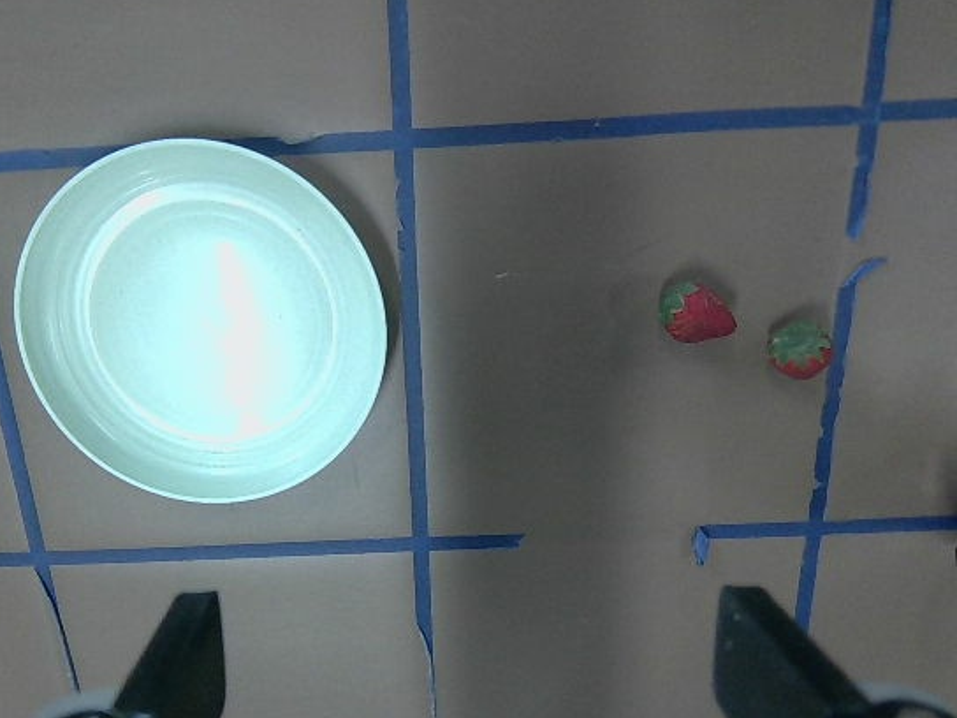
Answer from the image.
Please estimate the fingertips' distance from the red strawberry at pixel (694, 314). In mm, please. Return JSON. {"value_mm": 311}
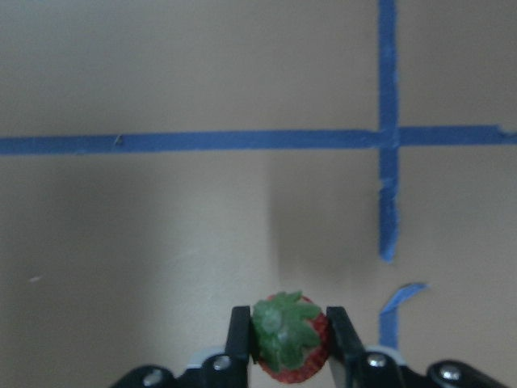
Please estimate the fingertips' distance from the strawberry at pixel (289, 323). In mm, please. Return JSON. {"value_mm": 33}
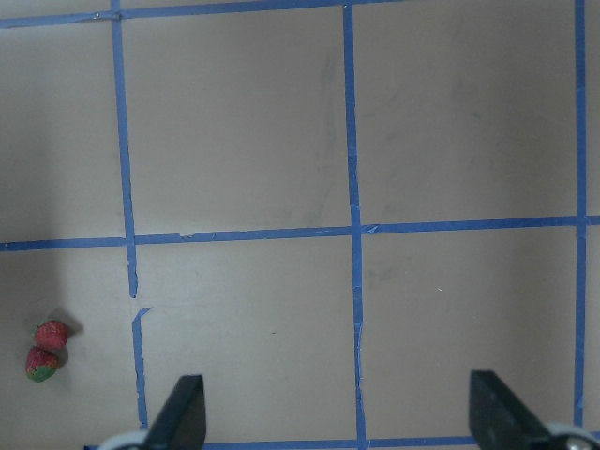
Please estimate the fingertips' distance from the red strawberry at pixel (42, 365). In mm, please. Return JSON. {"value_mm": 424}
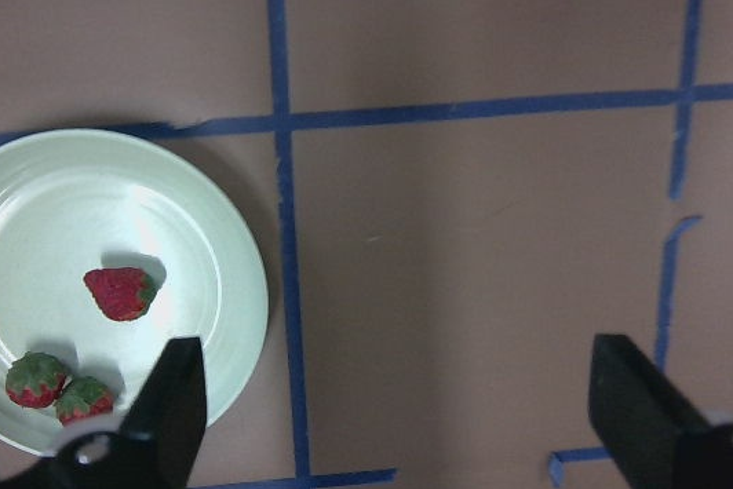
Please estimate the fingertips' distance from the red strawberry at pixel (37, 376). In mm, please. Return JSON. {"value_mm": 287}
